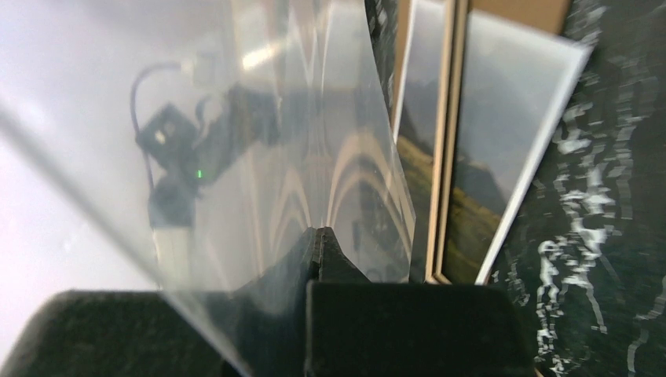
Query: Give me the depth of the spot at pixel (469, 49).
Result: Somewhere near 40.3 centimeters.
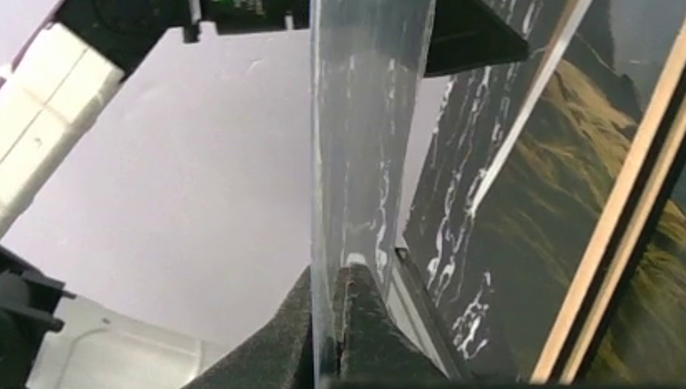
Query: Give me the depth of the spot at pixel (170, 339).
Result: Somewhere near 54.5 centimeters.
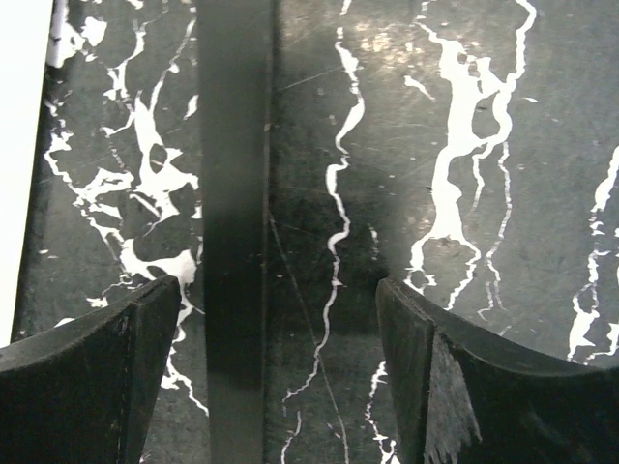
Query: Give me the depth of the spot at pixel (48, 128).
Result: Somewhere near 13.5 centimeters.
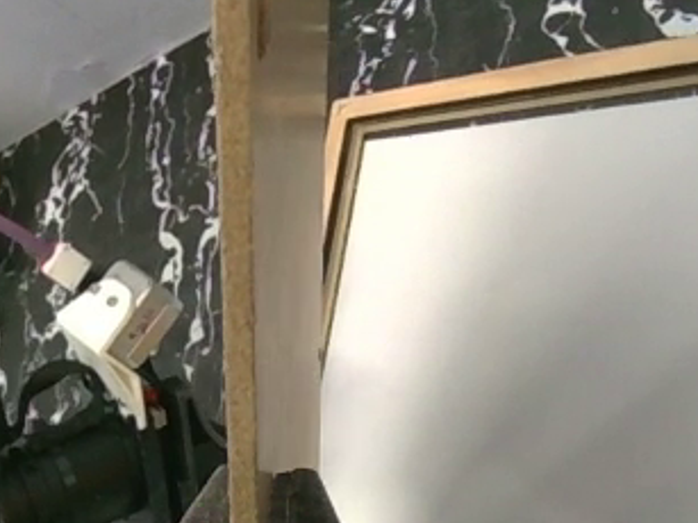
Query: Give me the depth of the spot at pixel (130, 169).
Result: Somewhere near 80.8 centimeters.
